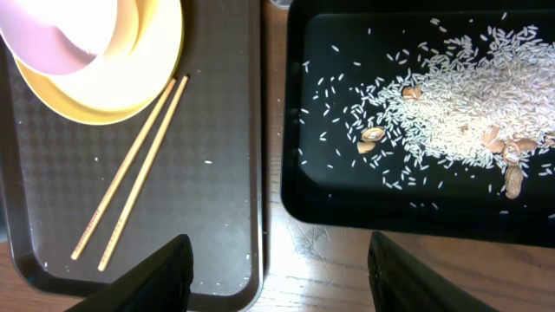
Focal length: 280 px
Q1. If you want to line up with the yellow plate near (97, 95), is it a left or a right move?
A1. Left.

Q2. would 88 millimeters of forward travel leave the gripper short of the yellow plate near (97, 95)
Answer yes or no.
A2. Yes.

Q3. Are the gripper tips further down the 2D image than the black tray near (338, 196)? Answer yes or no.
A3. Yes.

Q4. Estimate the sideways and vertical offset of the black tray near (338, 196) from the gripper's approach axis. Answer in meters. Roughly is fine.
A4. 0.06 meters right, 0.07 meters down.

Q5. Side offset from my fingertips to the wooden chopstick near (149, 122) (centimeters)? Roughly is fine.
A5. 13 centimeters left.

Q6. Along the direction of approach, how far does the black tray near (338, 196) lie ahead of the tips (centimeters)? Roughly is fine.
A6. 15 centimeters.

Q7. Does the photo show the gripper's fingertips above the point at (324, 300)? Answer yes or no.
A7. Yes.

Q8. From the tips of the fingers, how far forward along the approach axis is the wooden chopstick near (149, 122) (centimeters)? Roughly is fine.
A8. 20 centimeters.

